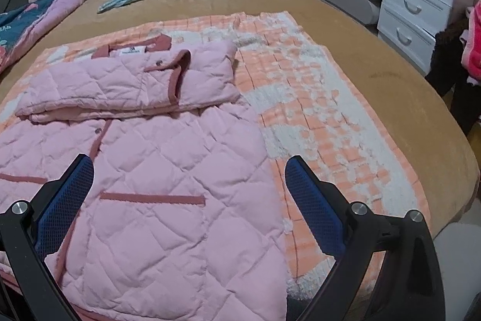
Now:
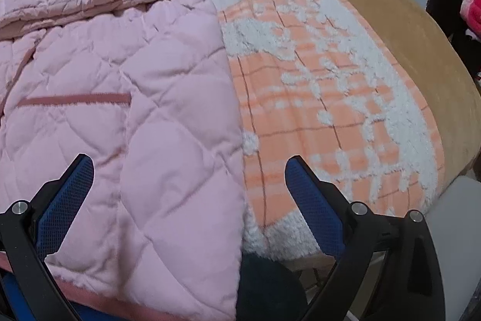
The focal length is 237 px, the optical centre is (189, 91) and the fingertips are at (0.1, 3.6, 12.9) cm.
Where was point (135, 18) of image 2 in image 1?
[191, 123]
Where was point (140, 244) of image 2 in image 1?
[225, 295]
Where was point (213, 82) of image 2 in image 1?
[264, 188]
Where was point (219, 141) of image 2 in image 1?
[271, 229]
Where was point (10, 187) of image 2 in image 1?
[108, 265]
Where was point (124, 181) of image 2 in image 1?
[209, 258]
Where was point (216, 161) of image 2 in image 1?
[269, 241]
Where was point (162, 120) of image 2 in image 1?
[231, 216]
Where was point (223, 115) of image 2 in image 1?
[272, 211]
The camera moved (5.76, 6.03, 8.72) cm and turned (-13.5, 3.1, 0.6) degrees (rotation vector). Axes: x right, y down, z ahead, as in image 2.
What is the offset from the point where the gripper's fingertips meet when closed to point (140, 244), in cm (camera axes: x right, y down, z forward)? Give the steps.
Match in image 1: (225, 295)
Lens distortion: too large to triangulate
Estimated depth ≈ 12.5 cm
Right of the camera ≈ -3.1 cm
Down from the camera ≈ 9.6 cm
From the fingertips = (right, down, depth) - fingertips = (-3.1, 9.6, 12.5) - (0.1, 3.6, 12.9) = (-3.2, 6.0, -0.4) cm
Between the fingers? no
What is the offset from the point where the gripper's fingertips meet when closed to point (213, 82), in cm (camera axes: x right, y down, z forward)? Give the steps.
Match in image 1: (264, 188)
Lens distortion: too large to triangulate
Estimated depth ≈ 20.1 cm
Right of the camera = (x - centre x) · depth / focal length = (213 - 189) · 20.1 / 237 = 2.0 cm
Down from the camera = (y - centre y) · depth / focal length = (82 - 91) · 20.1 / 237 = -0.8 cm
From the fingertips = (right, down, depth) - fingertips = (2.0, -0.8, 20.1) - (0.1, 3.6, 12.9) = (1.9, -4.4, 7.2) cm
Between the fingers? no
